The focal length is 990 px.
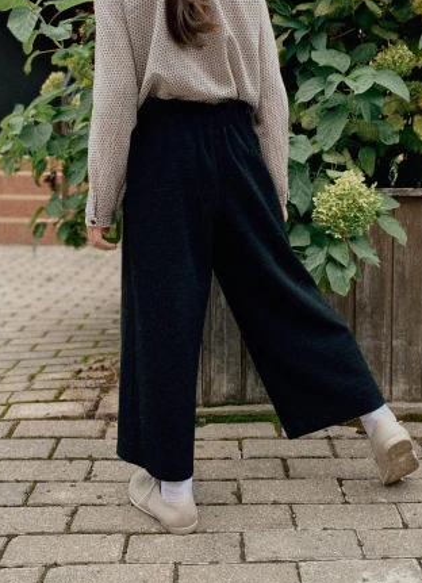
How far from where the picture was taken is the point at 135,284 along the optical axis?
2.63 meters

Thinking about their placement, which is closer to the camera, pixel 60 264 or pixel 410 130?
pixel 410 130

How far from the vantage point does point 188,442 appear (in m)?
2.68

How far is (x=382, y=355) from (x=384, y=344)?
0.04 meters

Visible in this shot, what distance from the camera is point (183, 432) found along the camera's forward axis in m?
2.66

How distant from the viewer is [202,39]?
2469mm

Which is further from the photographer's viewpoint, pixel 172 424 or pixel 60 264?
pixel 60 264

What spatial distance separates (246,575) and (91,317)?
345 cm

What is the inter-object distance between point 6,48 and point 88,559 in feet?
33.2

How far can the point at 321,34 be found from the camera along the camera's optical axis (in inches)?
139

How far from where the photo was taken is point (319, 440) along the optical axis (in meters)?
3.33

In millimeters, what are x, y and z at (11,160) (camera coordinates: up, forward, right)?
(560, 4228, -853)

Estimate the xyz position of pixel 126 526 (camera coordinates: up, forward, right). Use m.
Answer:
(-0.63, 2.72, -0.23)

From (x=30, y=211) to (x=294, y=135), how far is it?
6.50m

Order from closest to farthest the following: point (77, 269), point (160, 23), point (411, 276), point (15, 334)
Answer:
point (160, 23) < point (411, 276) < point (15, 334) < point (77, 269)

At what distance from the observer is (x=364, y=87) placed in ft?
10.5

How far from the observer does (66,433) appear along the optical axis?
11.3 ft

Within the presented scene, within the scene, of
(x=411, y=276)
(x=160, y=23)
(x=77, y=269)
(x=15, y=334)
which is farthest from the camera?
(x=77, y=269)

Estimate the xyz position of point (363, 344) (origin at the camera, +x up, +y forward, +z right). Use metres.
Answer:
(-0.18, 3.51, 0.53)

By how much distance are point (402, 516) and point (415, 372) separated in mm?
859

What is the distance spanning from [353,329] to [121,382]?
104 cm

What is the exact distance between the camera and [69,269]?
7.72 metres

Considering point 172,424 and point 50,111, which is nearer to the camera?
point 172,424
